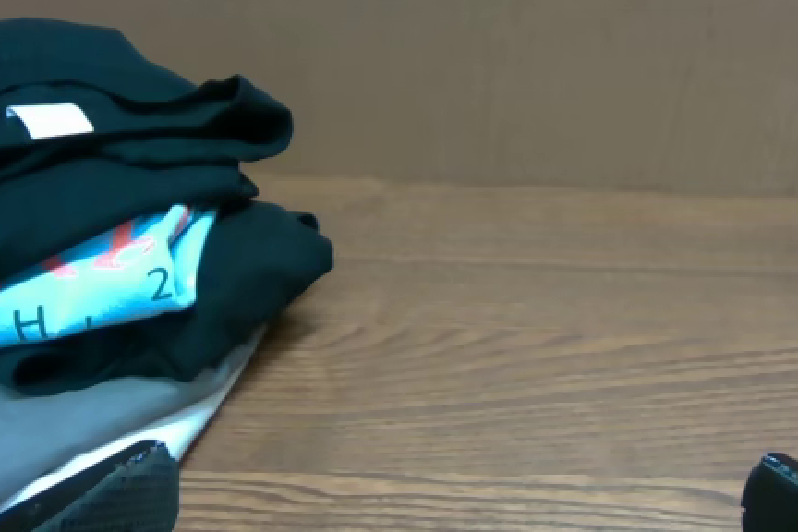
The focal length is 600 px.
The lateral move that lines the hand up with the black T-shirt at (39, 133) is 19 centimeters to the left.
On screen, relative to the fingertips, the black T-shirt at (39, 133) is higher.
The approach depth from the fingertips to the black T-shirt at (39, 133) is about 19 centimeters.
